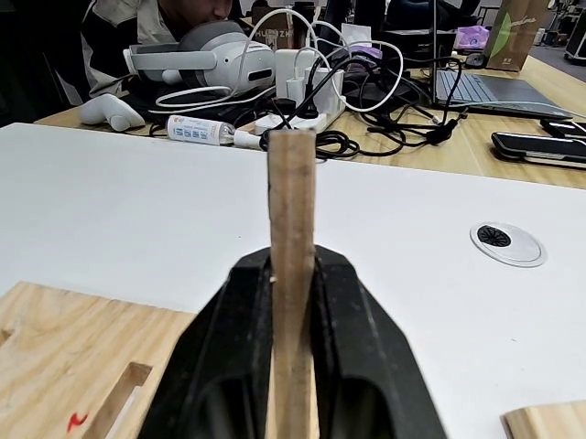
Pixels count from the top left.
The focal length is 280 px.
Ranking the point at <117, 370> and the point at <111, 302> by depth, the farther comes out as the point at <111, 302>.
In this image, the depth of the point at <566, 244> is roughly 25 cm.
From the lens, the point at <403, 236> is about 26 cm away.
